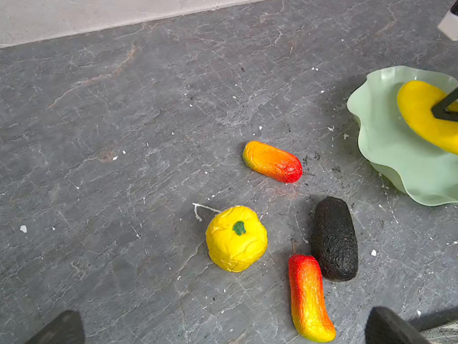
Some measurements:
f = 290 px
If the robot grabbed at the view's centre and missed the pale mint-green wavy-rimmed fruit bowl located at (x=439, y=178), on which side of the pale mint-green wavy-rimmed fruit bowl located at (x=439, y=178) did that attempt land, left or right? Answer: left
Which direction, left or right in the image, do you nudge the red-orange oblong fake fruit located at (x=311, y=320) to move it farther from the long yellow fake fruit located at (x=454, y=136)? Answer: left
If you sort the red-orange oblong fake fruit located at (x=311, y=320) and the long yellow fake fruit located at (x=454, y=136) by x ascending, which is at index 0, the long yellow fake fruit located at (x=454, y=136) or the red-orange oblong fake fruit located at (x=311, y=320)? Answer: the red-orange oblong fake fruit
